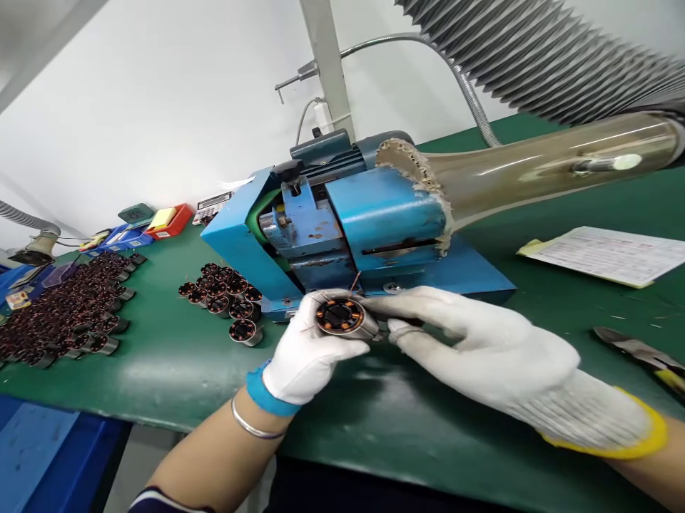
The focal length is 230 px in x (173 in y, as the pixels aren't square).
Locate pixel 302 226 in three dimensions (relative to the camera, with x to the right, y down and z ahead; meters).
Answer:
(-0.043, -0.045, 0.259)

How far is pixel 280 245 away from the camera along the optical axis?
231mm

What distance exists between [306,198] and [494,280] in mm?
230

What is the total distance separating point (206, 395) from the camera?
274mm

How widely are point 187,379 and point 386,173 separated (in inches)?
18.40

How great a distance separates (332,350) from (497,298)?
0.207 m

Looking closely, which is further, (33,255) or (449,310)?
(33,255)

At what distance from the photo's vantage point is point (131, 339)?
1.152ft

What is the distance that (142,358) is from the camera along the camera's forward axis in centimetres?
32.0

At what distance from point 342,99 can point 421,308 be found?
60.8cm

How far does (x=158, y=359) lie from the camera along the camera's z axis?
31.8 centimetres

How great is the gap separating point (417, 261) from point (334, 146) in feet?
0.947

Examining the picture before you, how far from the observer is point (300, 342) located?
0.659 ft

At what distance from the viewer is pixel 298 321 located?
0.719 feet

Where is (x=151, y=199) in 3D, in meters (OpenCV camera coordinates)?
(-0.735, -0.322, 0.700)

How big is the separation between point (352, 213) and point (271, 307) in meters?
0.201

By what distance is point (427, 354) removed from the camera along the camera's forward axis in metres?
0.203

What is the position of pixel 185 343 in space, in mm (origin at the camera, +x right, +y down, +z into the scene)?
(-276, 219, 345)

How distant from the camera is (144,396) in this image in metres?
0.267
